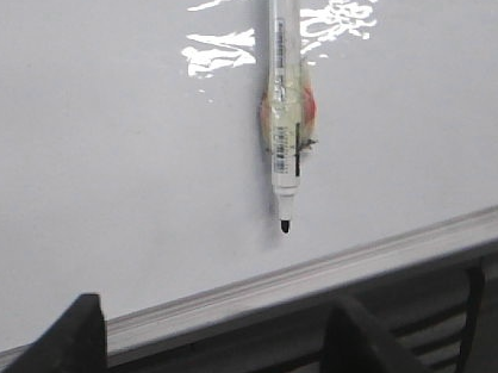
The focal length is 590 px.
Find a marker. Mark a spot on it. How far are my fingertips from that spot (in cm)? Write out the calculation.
Where the fingertips would meet: pixel (213, 336), depth ≈ 11.6 cm
Marker: pixel (284, 86), depth ≈ 28.9 cm
Ahead = object depth − fingertip depth = 28.9 − 11.6 = 17.3 cm
Right of the fingertips ≈ 3.4 cm
Down from the fingertips ≈ -7.4 cm
Total distance = √(ahead² + right² + down²) = √(17.3² + 3.4² + (-7.4)²) = 19.1 cm
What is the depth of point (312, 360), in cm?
45.1
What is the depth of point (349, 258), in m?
0.333
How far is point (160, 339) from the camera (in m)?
0.326
